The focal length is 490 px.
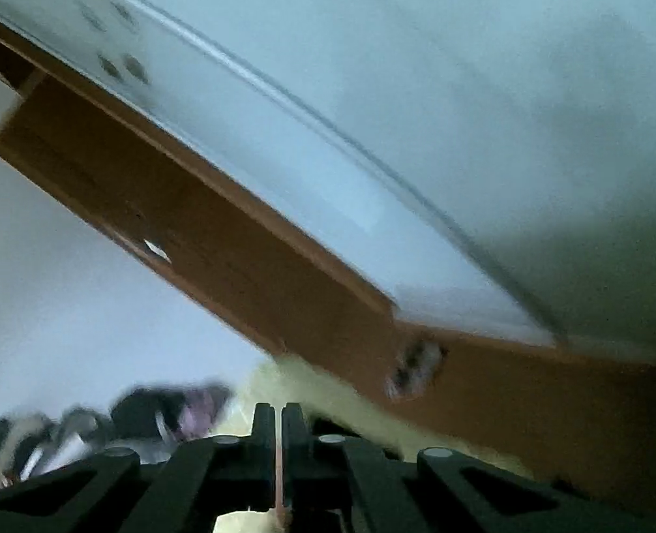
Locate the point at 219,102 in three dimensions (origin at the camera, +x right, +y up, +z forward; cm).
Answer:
(-20.3, 31.9, 88.9)

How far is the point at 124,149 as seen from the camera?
236.4 cm

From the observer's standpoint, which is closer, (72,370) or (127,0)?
(127,0)

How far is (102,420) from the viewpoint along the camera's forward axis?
2.183 meters

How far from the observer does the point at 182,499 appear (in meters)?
0.067

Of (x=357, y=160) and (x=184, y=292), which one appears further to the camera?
(x=184, y=292)

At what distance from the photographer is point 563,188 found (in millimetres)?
464

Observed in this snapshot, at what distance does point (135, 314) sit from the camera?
7.780 feet

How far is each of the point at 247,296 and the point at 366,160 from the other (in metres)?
1.861

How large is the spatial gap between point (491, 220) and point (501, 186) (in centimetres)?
10.2

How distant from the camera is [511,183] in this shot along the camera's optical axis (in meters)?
0.527

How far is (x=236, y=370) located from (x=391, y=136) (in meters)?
2.086

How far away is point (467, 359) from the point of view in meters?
1.158

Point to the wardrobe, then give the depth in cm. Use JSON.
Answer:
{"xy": [477, 60], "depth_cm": 38.8}

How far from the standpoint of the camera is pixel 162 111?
1226 mm

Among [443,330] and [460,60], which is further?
[443,330]

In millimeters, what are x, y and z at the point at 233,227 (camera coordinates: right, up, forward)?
(-491, 207, 2500)

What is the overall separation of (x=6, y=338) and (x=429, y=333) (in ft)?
7.026
